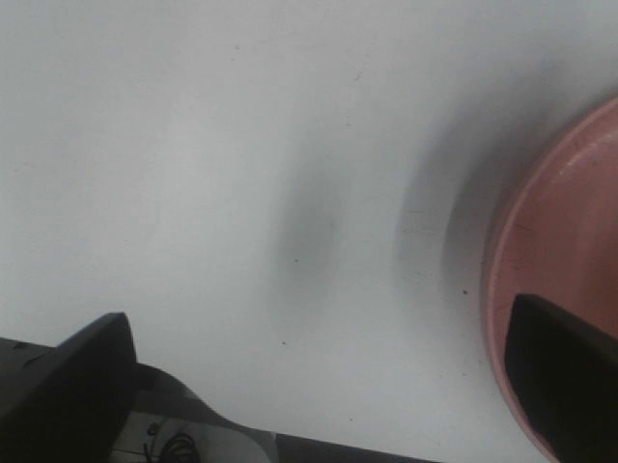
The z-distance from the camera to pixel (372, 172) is 9.7 in.
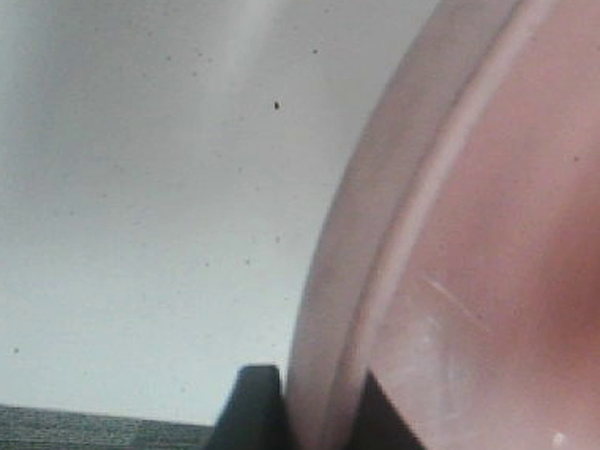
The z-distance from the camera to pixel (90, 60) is 7.2 in.
